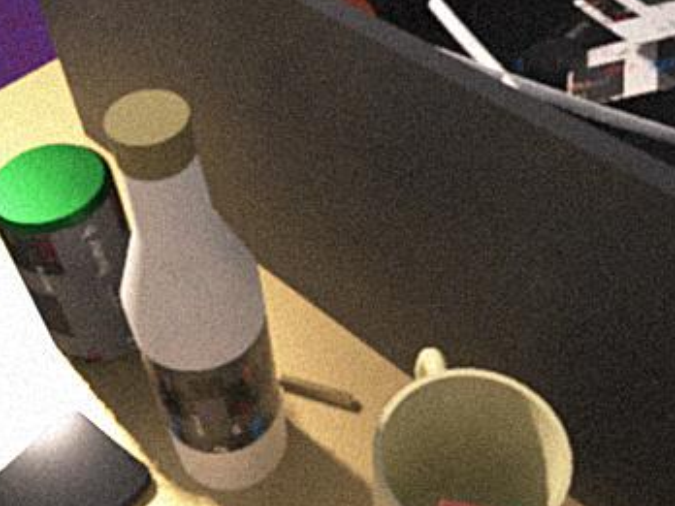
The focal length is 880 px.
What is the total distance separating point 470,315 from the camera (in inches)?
16.50

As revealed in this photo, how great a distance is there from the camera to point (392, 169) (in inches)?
15.53

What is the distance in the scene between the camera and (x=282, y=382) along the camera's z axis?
1.637 feet

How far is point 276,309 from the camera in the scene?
541 mm

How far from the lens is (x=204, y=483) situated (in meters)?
0.463

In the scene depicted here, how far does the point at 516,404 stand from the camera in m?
0.373

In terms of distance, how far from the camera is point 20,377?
515mm

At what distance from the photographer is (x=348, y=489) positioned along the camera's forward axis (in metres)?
0.460

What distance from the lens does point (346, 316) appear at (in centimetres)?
51.8

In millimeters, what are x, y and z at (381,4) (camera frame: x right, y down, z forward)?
(37, -210, 746)

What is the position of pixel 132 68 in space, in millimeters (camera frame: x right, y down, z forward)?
(-123, -110, 527)
